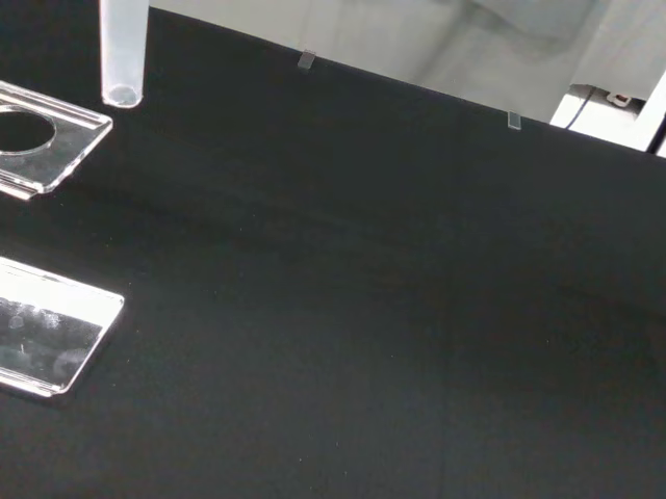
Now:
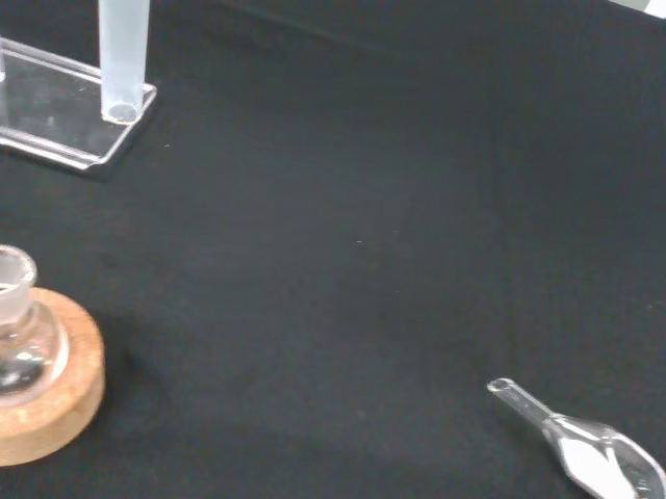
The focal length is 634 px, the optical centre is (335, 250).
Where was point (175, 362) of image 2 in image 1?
out of view
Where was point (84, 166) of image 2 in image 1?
[45, 397]
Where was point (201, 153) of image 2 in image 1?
[157, 368]
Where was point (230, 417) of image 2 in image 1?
out of view
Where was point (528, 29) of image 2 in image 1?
[497, 185]
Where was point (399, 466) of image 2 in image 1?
out of view
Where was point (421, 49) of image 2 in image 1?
[387, 221]
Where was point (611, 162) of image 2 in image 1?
[563, 345]
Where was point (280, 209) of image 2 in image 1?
[225, 430]
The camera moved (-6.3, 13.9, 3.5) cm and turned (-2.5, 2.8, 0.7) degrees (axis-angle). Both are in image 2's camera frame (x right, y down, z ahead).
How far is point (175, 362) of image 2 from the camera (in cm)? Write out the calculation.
In image 1: out of view, so can't triangulate
Depth by eye: about 33.0 cm
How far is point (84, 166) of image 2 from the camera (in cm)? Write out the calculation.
In image 1: (45, 397)
Lens distortion: small
With the camera's turn undone = (45, 397) rotated by (2.5, -2.8, -0.7) degrees = (11, 375)
Disparity in y = 375 - 166 = 209 px
Pixels from centre = 375 - 250 = 125 px
Depth = (focal length * move down - pixels from centre * move ahead) / disparity = (634 * 13.9 - 125 * 3.5) / 209 = (8812.6 - 437.5) / 209 = 8375.1 / 209 = 40.1 cm
